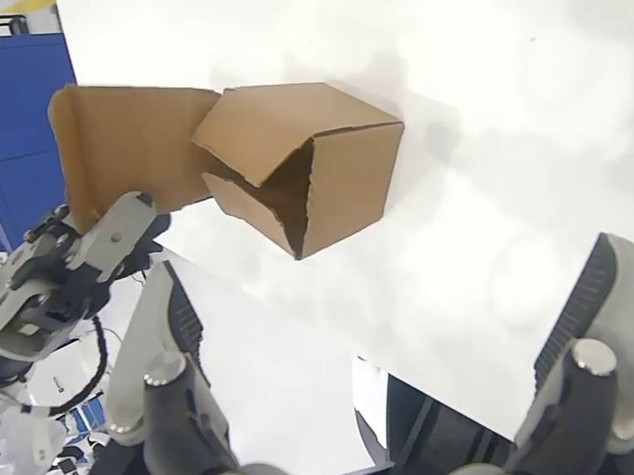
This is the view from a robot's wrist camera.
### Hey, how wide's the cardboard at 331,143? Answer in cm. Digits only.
13.1

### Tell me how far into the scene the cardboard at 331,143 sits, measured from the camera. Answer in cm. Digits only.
20.7

